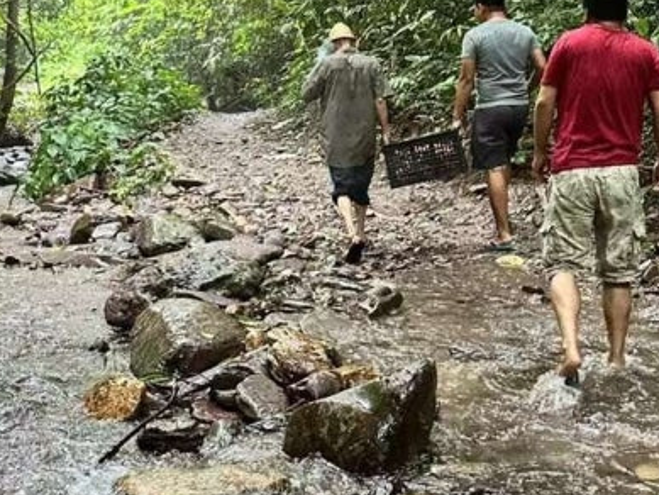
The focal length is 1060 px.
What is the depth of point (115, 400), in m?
5.65
